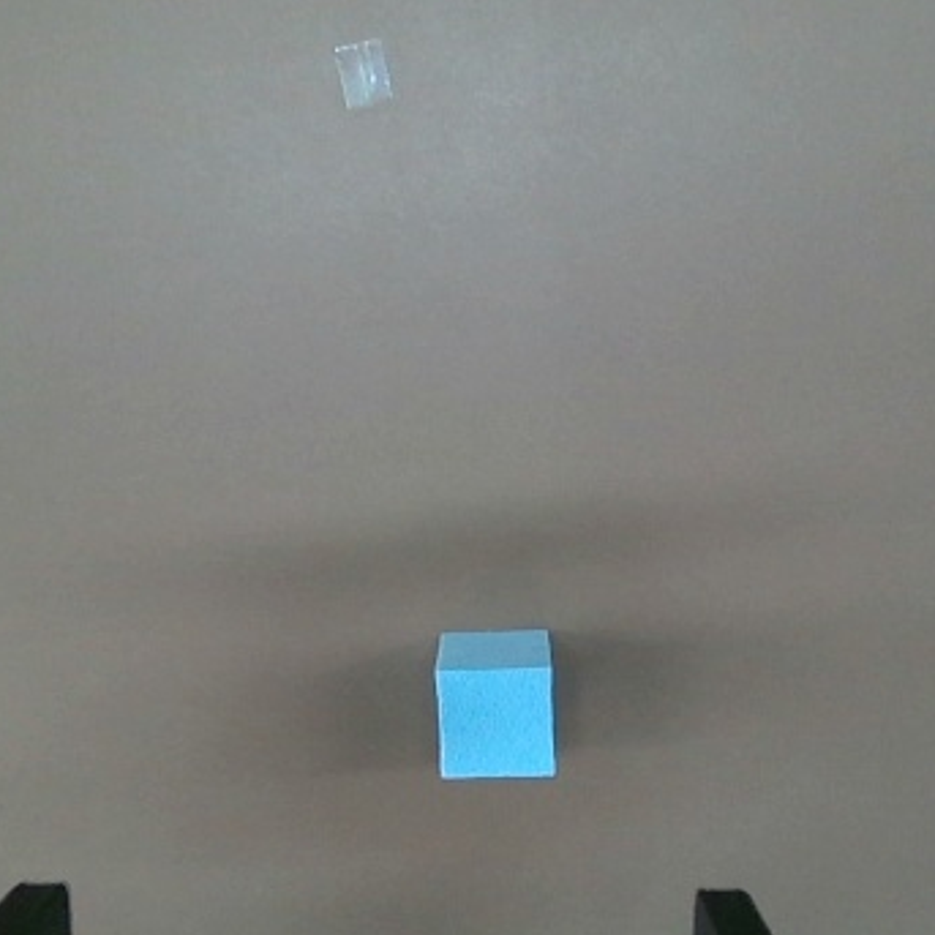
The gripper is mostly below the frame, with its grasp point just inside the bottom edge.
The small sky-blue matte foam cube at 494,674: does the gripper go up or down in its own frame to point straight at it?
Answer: down
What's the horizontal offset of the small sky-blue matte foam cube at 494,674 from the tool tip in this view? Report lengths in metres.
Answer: right: 0.031
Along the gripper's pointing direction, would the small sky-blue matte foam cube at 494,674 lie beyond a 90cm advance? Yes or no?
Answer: No
